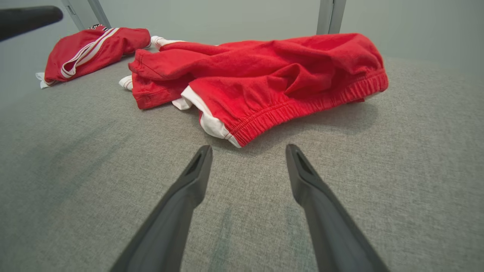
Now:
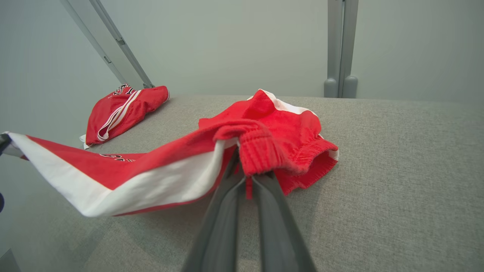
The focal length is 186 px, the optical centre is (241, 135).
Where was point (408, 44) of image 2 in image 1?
[388, 22]
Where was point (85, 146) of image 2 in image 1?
[42, 85]
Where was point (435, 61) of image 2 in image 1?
[408, 41]
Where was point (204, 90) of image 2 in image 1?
hidden
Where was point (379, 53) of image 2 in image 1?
[361, 30]
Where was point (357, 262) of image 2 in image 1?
[388, 152]
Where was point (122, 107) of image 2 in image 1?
[95, 42]
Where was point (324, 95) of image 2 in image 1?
hidden
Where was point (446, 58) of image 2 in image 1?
[418, 39]
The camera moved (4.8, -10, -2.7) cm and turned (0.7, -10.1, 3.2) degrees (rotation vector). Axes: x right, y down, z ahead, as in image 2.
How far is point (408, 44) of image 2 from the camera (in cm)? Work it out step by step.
Same point in image 1: (388, 22)
Lens distortion: too large to triangulate
Depth by eye ≈ 44.5 cm
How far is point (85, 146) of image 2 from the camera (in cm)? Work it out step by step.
Same point in image 1: (42, 85)
Lens distortion: too large to triangulate
Depth by eye ≈ 44.1 cm
